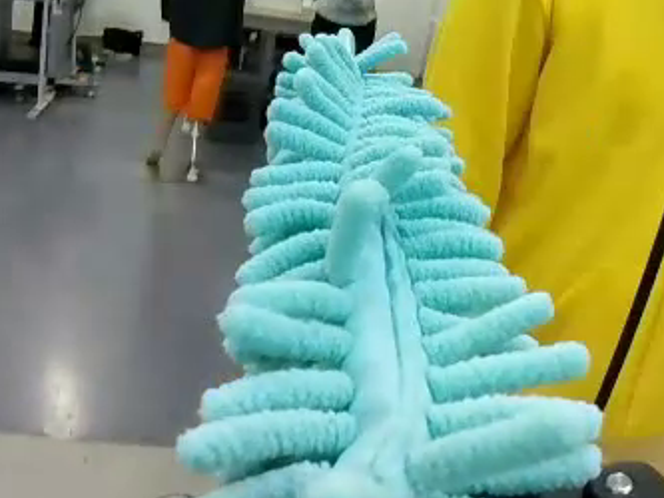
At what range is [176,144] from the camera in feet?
13.065

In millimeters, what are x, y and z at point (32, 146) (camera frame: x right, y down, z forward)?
(-1652, -547, 3725)

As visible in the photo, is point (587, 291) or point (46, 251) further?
point (46, 251)

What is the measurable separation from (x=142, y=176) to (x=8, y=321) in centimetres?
146.7

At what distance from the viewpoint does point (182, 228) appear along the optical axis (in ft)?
10.345

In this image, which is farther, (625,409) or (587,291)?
(625,409)

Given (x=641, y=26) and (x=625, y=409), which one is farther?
(x=625, y=409)

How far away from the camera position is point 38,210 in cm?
305.7

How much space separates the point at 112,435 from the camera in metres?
1.901

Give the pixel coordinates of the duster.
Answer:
(371, 361)

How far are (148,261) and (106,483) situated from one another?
122.5 cm

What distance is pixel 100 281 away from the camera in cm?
262.1

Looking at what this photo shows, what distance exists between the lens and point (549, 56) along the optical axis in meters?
0.595

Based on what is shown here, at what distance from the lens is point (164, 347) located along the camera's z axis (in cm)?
232.5

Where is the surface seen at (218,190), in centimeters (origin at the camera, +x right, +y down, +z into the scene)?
(-57.0, -29.1, 358.0)

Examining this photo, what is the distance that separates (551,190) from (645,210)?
9.7 centimetres

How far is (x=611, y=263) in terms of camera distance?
657mm

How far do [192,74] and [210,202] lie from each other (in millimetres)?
640
